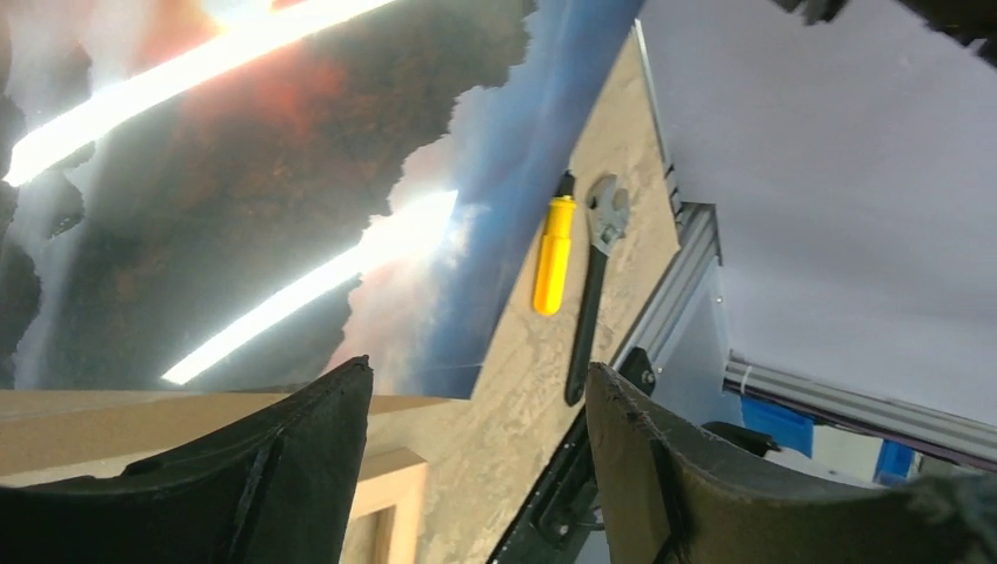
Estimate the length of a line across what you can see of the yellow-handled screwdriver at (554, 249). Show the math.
True span ~ 10.0 cm
Edge pixels: (545, 314), (566, 172)
Span in the image = sqrt((566 - 545)**2 + (314 - 172)**2) = 144 px
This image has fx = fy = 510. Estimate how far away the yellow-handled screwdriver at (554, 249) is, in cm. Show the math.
Depth = focal length * true span / span in the image = 510 * 10.0 / 144 = 35.4 cm
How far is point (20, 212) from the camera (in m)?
0.155
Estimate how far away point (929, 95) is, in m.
0.376
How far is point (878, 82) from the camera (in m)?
0.389
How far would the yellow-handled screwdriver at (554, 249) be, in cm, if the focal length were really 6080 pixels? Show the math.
Depth = focal length * true span / span in the image = 6080 * 10.0 / 144 = 422.2 cm
